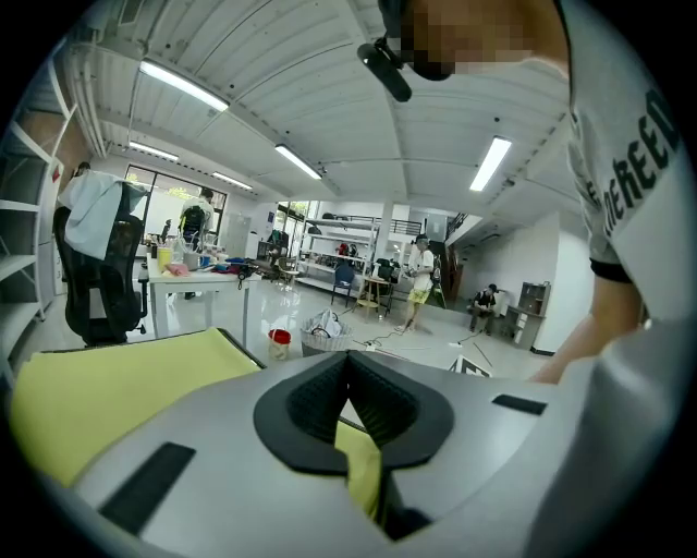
| distance from camera to the point at 376,279 | 2.73 metres. |
| the point at 456,187–the point at 263,318 distance | 4.16 metres. |
| distance from the point at 466,164 to the point at 350,279 | 3.03 metres. |
